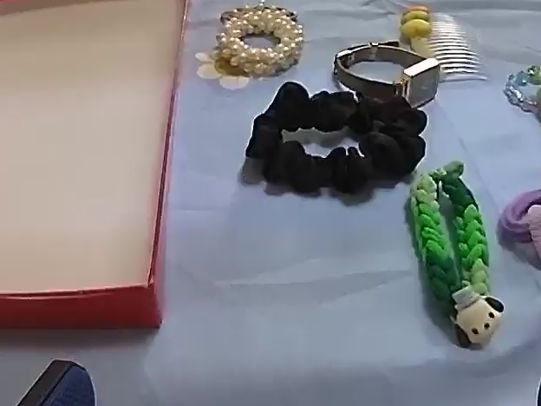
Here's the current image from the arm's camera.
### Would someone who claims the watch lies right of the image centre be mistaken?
no

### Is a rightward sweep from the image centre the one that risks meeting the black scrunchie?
yes

